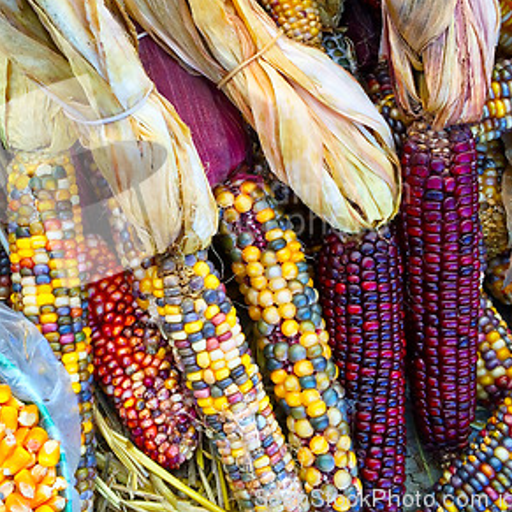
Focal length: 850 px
The red corn cob near [440, 280] has a width of 37 millimeters.
The camera sees the red corn cob near [440, 280] at a depth of 444 millimeters.
The longest visible dimension of the red corn cob near [440, 280] is 170 millimeters.
